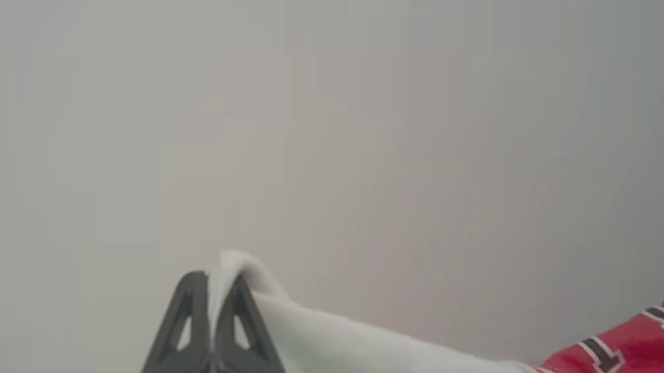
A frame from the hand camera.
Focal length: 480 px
### Please tell me the depth of the spot at pixel (68,326) as seen from the camera.
~30.5 centimetres

### Please tell me the depth of the spot at pixel (38,34) as seen from the camera.
~32.6 centimetres

### Please tell me the depth of the spot at pixel (130,365) as seen from the camera.
~30.2 centimetres

### Please tell me the depth of the spot at pixel (175,51) as seen from the camera.
~36.9 centimetres

### Please tell me the depth of the spot at pixel (127,58) as seen from the camera.
~35.3 centimetres

### Please tell me the depth of the spot at pixel (61,105) as seen from the camera.
~33.5 centimetres

### Camera-to-spot at pixel (268,102) range?
~40.1 centimetres

